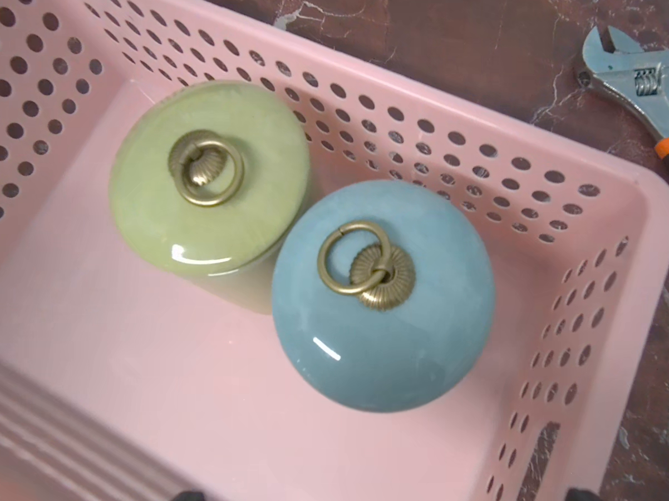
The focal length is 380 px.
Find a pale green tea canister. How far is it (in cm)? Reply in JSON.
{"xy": [211, 165], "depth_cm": 13.5}
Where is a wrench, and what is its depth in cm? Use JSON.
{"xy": [631, 74], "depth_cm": 23.2}
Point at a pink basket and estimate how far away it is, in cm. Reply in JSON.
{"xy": [82, 390], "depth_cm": 21.9}
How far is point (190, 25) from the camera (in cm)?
18.4
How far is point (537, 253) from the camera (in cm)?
21.3
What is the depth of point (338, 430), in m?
0.21
